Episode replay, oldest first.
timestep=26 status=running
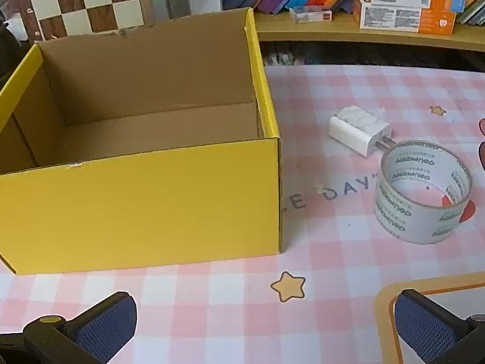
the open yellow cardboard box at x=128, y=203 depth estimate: 25.5 centimeters
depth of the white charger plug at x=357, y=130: 37.6 centimeters
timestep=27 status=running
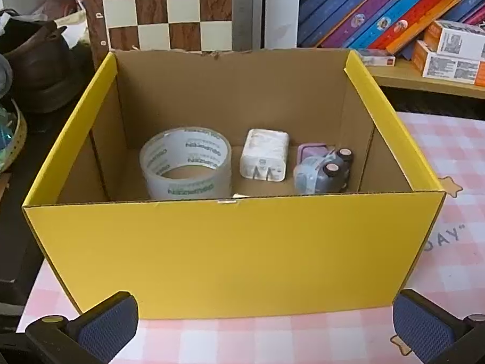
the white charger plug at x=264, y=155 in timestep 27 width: 4.3 centimeters
